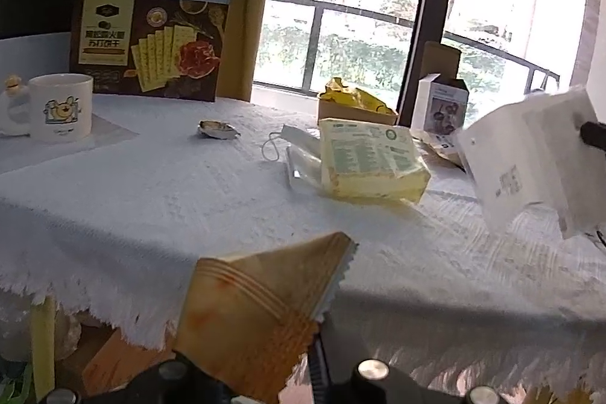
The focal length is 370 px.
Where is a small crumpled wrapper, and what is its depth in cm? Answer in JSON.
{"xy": [219, 130], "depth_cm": 54.9}
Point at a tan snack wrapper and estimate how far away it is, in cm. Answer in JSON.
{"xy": [268, 317], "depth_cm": 8.6}
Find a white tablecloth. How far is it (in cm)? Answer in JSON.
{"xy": [153, 214], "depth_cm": 33.2}
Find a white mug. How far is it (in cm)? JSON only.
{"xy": [59, 109], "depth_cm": 42.8}
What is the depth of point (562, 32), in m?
1.739
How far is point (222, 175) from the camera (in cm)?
43.5
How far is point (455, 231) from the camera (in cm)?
39.3
